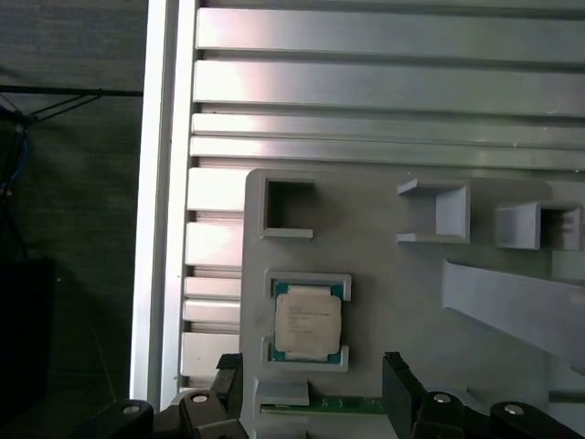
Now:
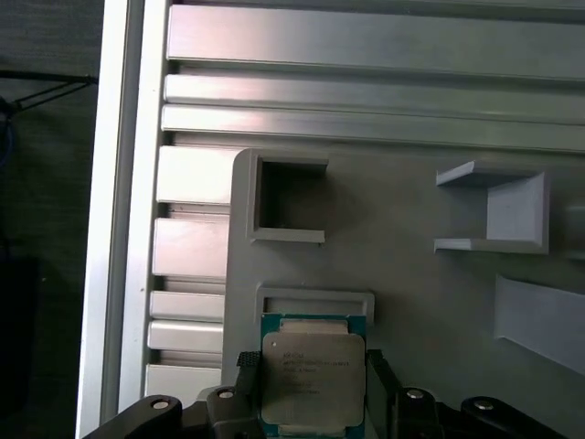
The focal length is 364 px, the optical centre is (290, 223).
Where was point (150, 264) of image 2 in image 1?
[184, 257]
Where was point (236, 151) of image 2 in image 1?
[247, 170]
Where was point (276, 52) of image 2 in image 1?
[277, 95]
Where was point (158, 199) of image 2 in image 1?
[188, 208]
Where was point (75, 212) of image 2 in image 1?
[87, 216]
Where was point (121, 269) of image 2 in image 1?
[161, 261]
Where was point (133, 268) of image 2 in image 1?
[171, 260]
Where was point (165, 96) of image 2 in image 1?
[193, 130]
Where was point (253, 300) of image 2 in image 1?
[263, 281]
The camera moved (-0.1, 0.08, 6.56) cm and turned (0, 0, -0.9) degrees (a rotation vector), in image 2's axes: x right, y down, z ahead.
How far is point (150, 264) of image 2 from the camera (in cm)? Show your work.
In image 1: (184, 257)
Lens distortion: small
Without the rotation = (184, 257) rotated by (0, 0, 0.9) degrees = (183, 255)
Disparity in x = 183 − 150 = 33 px
Pixels from centre = 183 − 290 = -107 px
Depth = (focal length × move right − pixels from centre × move ahead) / disparity = (364 × (-0.1) − (-107) × 6.56) / 33 = (-36.4 − (-701.92)) / 33 = 665.52 / 33 = 20.2 cm
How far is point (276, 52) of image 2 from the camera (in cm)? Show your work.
In image 1: (277, 95)
Lens distortion: small
Without the rotation = (277, 95) rotated by (0, 0, 0.9) degrees = (279, 95)
Disparity in y = 95 − 52 = 43 px
Pixels from centre = 95 − 223 = -128 px
Depth = (focal length × move down − pixels from centre × move ahead) / disparity = (364 × 0.08 − (-128) × 6.56) / 43 = (29.12 − (-839.68)) / 43 = 868.8 / 43 = 20.2 cm
